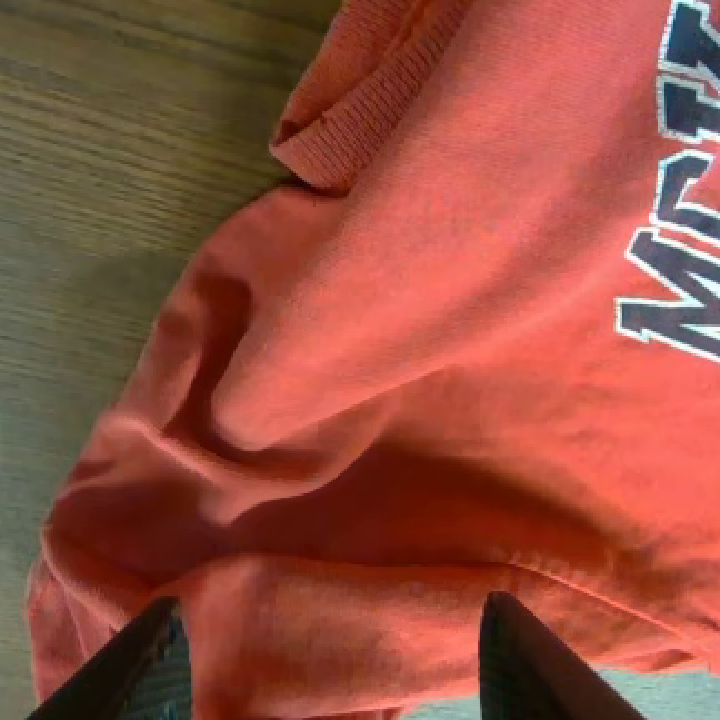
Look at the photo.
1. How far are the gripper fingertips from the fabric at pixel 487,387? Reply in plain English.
Distance from the claw tips to the fabric at pixel 487,387 is estimated at 9.8 cm.
